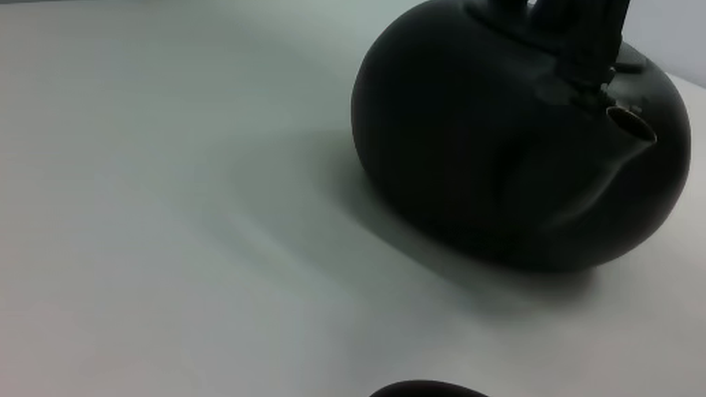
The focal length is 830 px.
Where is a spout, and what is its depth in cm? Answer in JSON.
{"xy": [559, 179], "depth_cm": 26.9}
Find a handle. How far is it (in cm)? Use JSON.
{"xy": [589, 53], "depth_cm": 27.9}
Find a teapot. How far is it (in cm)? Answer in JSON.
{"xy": [519, 133], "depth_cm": 27.9}
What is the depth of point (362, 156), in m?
0.338
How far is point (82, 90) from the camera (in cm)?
36.7
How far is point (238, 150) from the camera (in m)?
0.354
